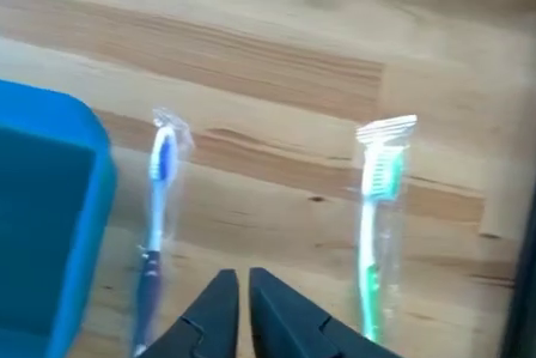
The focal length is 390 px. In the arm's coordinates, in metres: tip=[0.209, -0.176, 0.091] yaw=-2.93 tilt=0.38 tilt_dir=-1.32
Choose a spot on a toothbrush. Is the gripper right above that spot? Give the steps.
Toothbrush: pixel (162, 168)
Spot straight below the gripper: (233, 254)
Error right in the image ~ -0.039 m
Error up in the image ~ 0.047 m
Image right, in the arm's axes = (cos(yaw), sin(yaw)) = (cos(-2.93), sin(-2.93)) = (-0.978, -0.210)
Image up, in the arm's axes = (-sin(yaw), cos(yaw)) = (0.210, -0.978)
Move = error right * image right + error up * image up = -0.039 * (-0.978, -0.210) + 0.047 * (0.210, -0.978) = (0.048, -0.038) m
Target = tip + move = (0.209, -0.176) + (0.048, -0.038) = (0.257, -0.214) m
Length of the move = sqrt(0.048**2 + (-0.038)**2) = 0.061 m
Lined up (within 0.02 m)? 0.061 >= 0.02, so no
